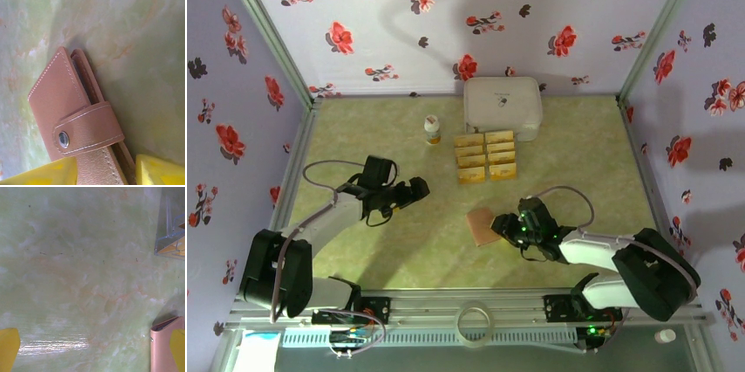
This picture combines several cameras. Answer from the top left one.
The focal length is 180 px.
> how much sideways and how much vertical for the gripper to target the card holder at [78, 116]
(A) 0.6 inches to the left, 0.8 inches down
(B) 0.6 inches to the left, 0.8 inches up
(B)
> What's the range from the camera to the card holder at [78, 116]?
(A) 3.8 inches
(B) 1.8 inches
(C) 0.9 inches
(A)
